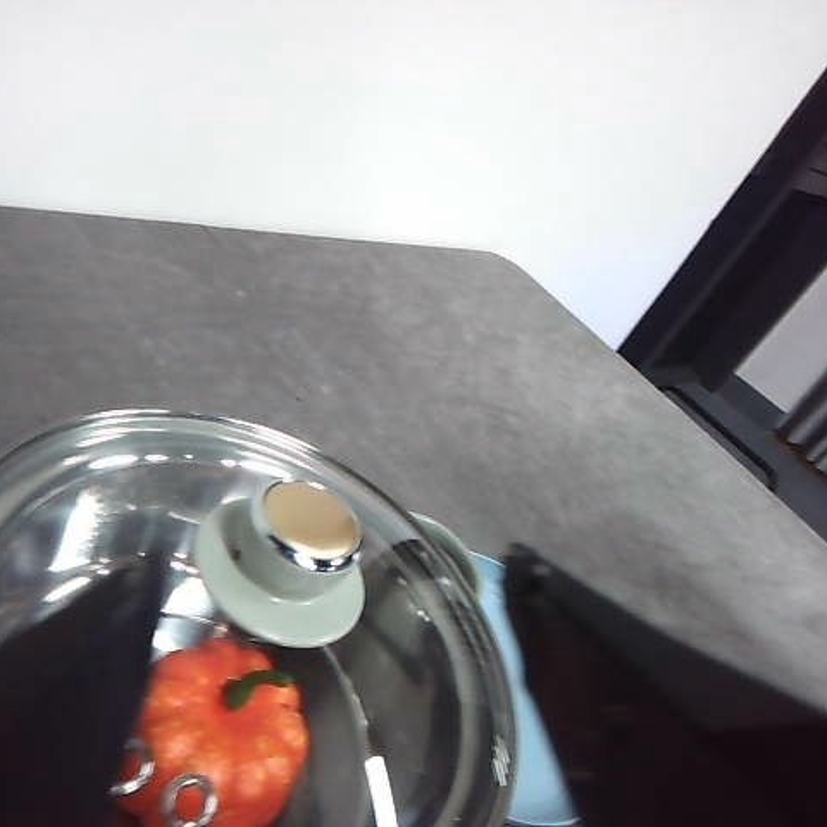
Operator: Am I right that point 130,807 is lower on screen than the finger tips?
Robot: Yes.
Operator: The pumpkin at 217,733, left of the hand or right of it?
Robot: Going by the photo, left.
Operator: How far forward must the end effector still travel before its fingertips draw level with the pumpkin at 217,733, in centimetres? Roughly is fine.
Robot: The pumpkin at 217,733 is 11 cm ahead.
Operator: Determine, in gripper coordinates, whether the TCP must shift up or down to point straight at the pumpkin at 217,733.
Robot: It's down.
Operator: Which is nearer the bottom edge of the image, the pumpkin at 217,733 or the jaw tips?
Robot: The pumpkin at 217,733 is closer to the bottom edge than the jaw tips.
